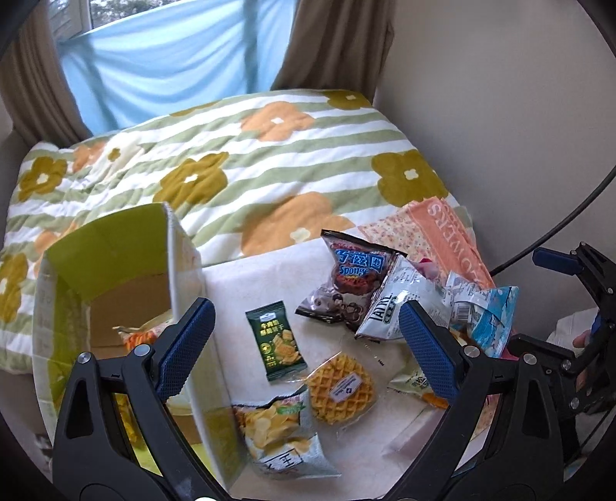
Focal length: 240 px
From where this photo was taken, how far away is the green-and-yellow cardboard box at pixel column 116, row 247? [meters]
Roughly 0.246 m.

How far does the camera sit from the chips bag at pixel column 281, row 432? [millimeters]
The chips bag at pixel column 281, row 432 sits about 167 mm away.

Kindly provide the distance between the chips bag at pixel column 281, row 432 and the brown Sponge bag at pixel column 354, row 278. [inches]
Roughly 7.2 in.

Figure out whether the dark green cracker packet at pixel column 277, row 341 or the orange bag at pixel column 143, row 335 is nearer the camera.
Looks like the orange bag.

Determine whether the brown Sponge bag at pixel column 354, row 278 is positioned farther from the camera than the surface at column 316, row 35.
no

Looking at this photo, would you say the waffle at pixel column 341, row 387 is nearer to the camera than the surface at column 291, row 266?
yes

